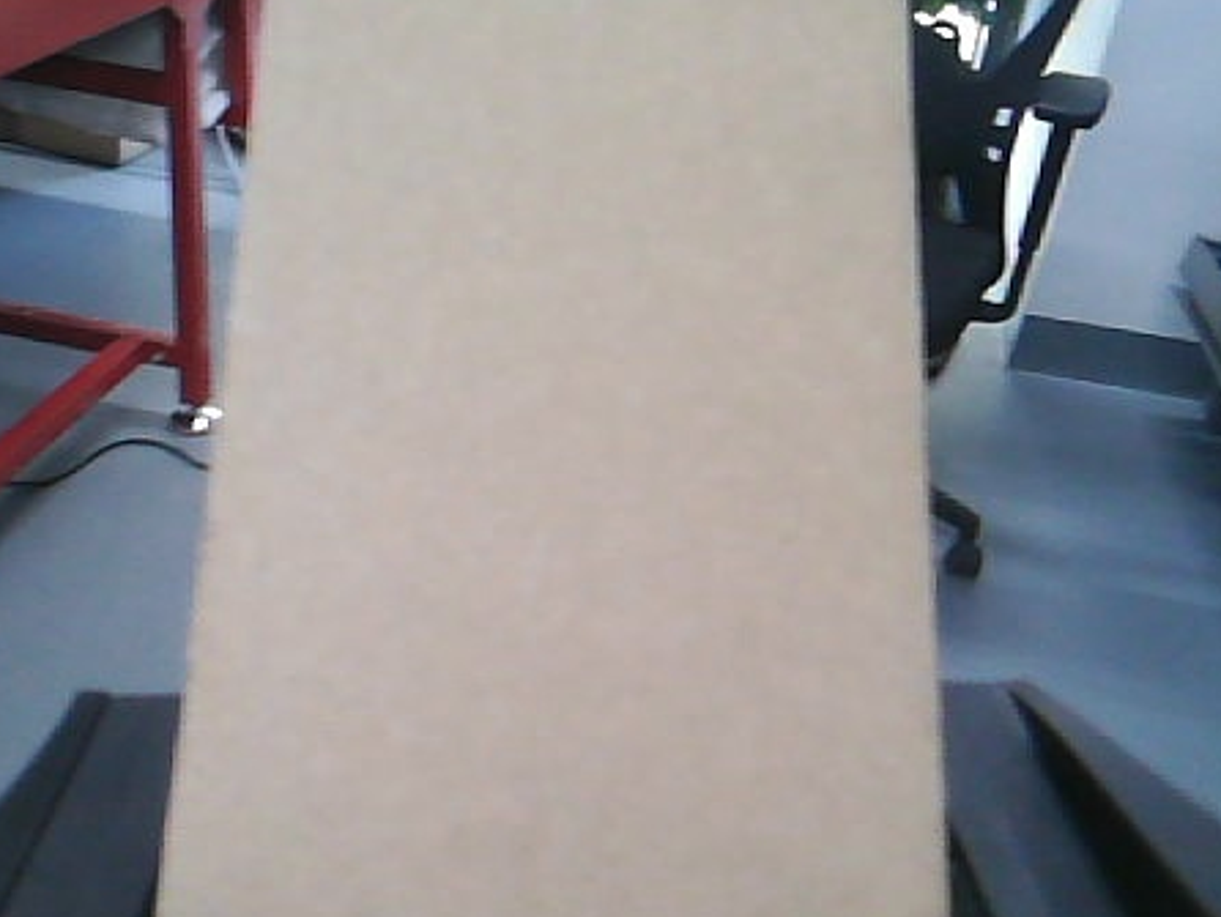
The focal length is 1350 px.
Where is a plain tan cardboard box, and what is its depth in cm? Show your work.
Position in the image: (557, 800)
Edges: (217, 451), (921, 451)
Size in pixels = 921 - 217 = 704 px
Real size ~ 4.2 cm
Depth = focal length * real size / size in pixels = 1350 * 4.2 / 704 = 8.1 cm
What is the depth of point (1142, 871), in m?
0.079
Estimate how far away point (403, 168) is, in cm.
8.6
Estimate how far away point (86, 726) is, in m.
0.093
